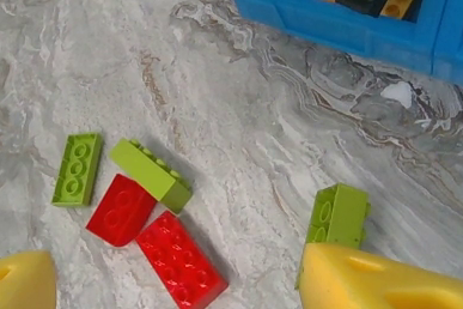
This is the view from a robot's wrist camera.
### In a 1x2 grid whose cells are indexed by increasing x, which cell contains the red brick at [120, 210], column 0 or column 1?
column 0

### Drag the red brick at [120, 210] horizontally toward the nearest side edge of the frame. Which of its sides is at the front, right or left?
left

